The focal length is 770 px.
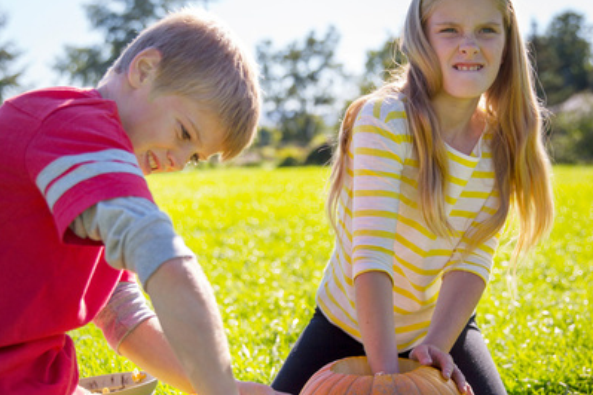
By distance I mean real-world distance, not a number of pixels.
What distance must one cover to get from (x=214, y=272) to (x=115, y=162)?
467 cm

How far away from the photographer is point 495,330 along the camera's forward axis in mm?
4319

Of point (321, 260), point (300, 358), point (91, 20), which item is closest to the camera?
point (300, 358)

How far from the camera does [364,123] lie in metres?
3.02

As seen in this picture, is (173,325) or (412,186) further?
(412,186)

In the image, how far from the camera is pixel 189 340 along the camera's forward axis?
1.65 metres

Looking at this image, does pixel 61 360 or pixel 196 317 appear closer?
pixel 196 317

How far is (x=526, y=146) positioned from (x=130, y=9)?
76.1 metres

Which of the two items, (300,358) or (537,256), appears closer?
(300,358)

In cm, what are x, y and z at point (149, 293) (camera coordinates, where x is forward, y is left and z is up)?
(165, 31, -21)

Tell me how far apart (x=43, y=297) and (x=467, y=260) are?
5.71ft

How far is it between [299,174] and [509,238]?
20469 millimetres

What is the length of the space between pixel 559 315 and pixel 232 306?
2.09 meters

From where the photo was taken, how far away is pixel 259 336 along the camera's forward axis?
4.29 meters

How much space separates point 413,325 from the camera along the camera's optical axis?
3.21 m

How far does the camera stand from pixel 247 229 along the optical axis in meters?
9.62

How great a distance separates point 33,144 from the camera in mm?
1876

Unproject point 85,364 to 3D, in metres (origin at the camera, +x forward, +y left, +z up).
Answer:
(3.75, 1.02, -0.81)

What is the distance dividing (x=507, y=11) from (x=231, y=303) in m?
2.93

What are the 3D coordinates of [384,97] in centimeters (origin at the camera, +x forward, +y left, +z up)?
(307, -35, 40)

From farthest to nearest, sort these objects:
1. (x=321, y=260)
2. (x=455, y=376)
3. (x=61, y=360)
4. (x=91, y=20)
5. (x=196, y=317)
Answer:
(x=91, y=20), (x=321, y=260), (x=455, y=376), (x=61, y=360), (x=196, y=317)

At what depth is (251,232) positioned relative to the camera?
9.33 metres

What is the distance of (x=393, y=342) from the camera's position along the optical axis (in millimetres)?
2684
